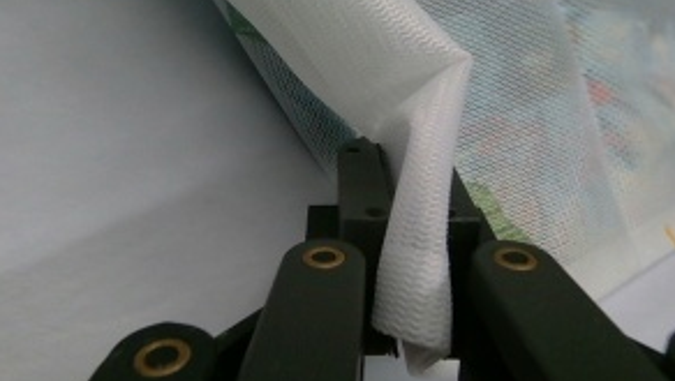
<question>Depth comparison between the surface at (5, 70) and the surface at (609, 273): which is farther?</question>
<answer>The surface at (609, 273).</answer>
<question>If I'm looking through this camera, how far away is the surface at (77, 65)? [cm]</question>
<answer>Around 13.4 centimeters.</answer>
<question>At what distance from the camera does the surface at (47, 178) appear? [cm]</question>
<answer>Around 12.3 centimeters.</answer>
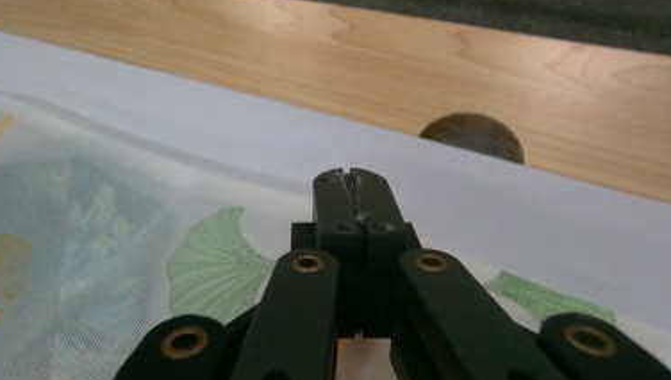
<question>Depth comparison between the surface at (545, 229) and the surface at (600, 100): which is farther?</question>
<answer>The surface at (600, 100).</answer>
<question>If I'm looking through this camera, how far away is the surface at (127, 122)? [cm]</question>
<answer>Around 18.3 centimeters.</answer>
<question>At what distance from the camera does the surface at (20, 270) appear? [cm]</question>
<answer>Around 14.9 centimeters.</answer>
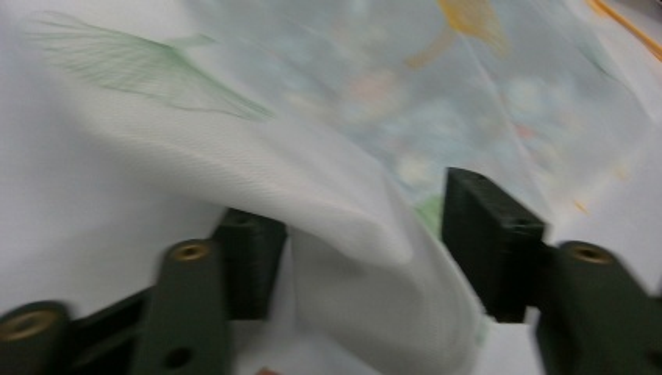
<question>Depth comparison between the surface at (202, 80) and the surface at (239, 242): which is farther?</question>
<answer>The surface at (202, 80).</answer>
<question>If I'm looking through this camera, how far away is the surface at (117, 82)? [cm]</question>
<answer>Around 9.5 centimeters.</answer>
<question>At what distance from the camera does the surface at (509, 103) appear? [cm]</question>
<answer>Around 20.0 centimeters.</answer>
